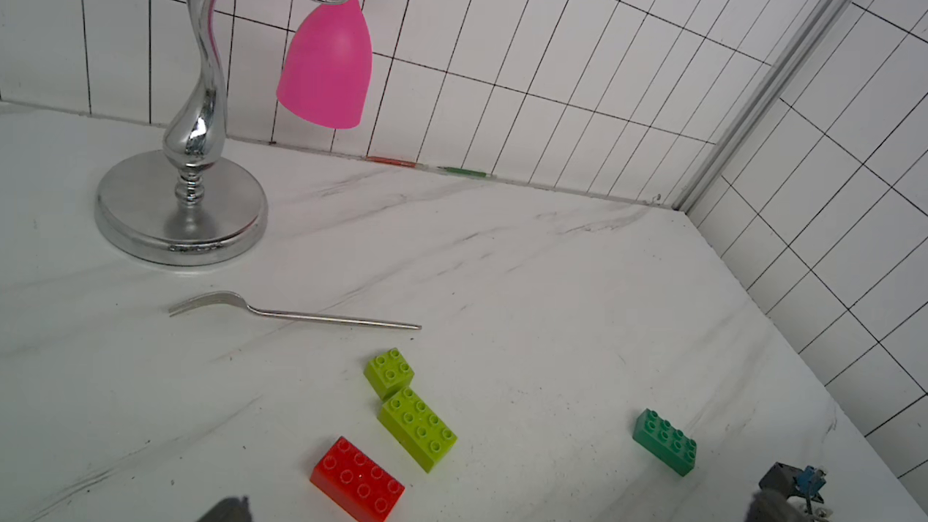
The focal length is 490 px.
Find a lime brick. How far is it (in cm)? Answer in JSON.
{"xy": [415, 425], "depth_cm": 41.4}
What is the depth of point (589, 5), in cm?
68.3
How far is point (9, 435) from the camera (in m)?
0.313
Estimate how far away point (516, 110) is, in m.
0.763
